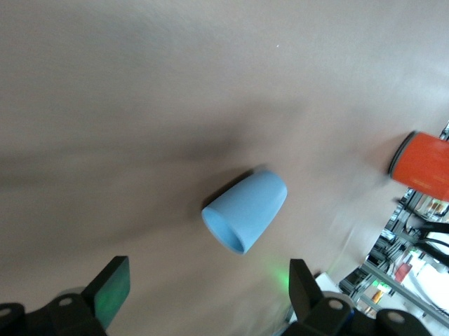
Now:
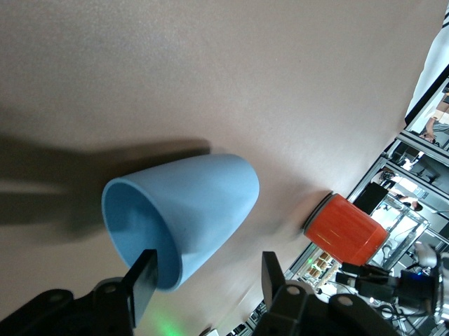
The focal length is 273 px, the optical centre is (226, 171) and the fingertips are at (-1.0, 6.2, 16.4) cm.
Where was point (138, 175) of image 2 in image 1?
[215, 202]
